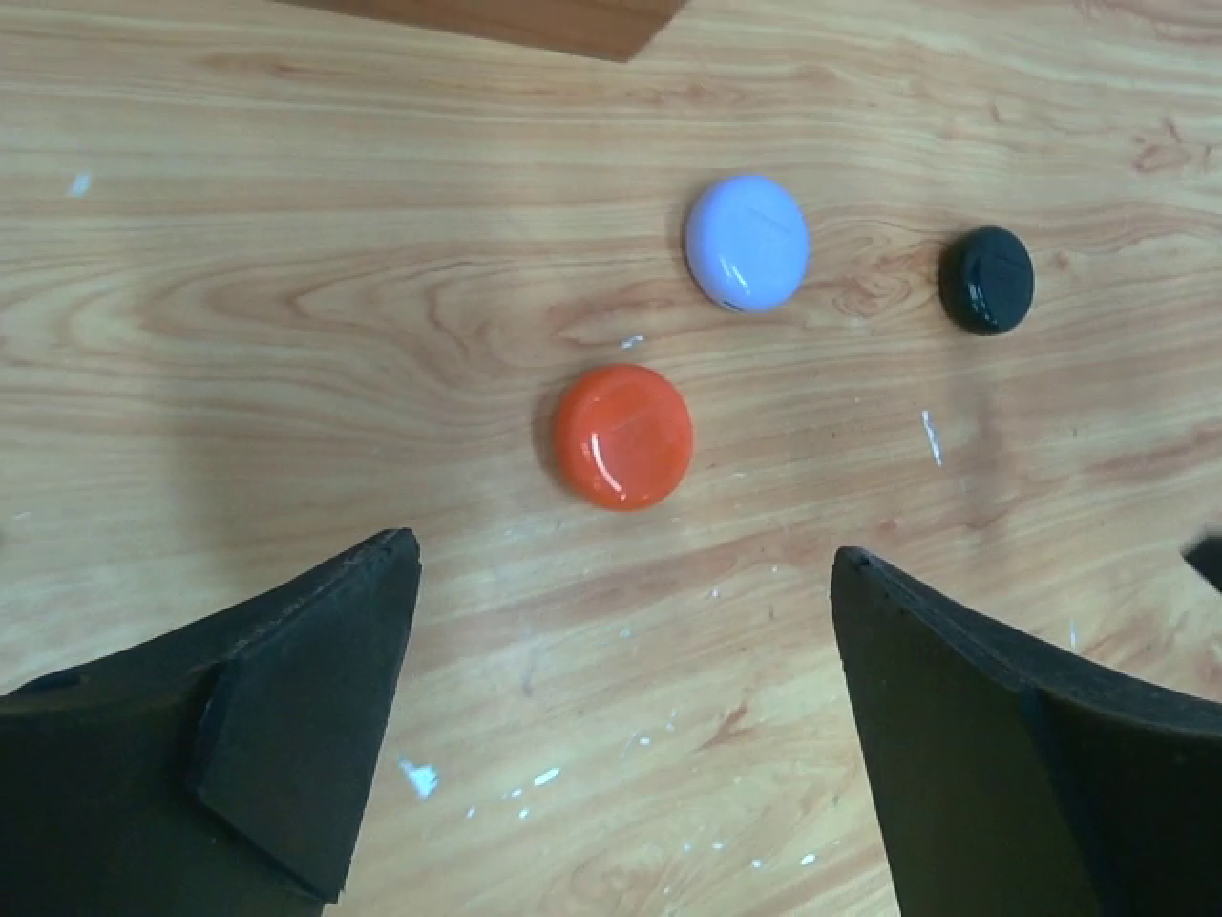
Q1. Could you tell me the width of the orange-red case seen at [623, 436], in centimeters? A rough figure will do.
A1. About 5 cm, judging by the image.

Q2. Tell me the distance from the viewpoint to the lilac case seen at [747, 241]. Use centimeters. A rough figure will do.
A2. 27 cm or so.

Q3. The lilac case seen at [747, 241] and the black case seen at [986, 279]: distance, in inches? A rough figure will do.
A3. It's about 5 in.

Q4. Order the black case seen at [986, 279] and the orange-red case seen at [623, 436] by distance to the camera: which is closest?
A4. That would be the orange-red case.

